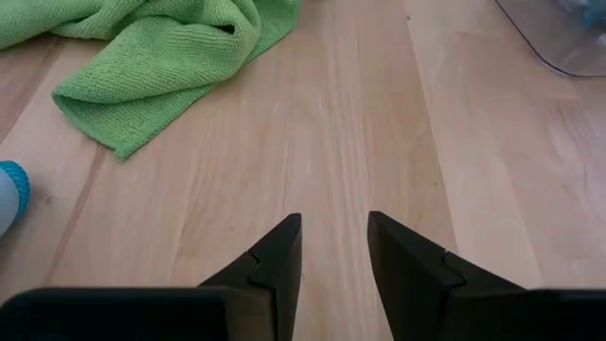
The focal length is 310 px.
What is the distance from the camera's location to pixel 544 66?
0.261 m

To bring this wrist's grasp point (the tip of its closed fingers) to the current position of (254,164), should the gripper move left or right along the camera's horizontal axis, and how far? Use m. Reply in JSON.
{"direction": "left", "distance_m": 0.038}

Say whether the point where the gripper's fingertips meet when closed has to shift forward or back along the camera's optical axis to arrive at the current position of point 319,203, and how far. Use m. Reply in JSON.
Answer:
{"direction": "forward", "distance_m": 0.051}

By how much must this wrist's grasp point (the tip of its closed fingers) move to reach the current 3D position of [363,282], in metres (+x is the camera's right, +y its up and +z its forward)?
(0.017, -0.033, 0.034)

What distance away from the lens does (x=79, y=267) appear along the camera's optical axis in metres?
0.127

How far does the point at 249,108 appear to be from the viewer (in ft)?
0.602

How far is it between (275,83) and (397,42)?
11.3cm

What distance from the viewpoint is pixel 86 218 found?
5.39 inches

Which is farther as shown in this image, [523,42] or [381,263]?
[523,42]

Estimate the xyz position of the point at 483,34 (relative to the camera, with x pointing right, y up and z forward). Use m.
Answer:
(0.159, 0.122, 0.270)

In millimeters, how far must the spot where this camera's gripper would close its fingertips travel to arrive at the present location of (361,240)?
50

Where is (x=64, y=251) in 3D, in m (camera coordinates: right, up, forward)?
(-0.102, -0.034, 0.129)

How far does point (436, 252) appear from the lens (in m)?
0.073

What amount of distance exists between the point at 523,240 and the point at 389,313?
0.427 ft

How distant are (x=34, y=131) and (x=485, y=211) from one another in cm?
24.5

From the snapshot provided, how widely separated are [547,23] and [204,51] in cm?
33.0

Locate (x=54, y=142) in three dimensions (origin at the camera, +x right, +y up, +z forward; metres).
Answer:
(-0.125, 0.015, 0.152)

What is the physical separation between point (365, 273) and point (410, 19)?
223 mm

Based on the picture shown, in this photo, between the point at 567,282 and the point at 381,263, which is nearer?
the point at 381,263

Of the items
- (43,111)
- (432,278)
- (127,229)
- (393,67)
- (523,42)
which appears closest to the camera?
(432,278)

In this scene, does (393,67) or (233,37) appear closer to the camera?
(233,37)

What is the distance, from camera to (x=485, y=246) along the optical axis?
0.164 m

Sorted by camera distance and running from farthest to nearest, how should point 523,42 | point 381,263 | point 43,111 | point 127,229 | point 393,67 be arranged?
point 523,42 → point 393,67 → point 43,111 → point 127,229 → point 381,263

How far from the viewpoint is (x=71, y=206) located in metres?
0.138

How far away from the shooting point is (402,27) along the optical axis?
25.4 cm

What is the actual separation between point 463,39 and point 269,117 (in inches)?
7.60

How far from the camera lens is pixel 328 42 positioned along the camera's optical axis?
227 mm
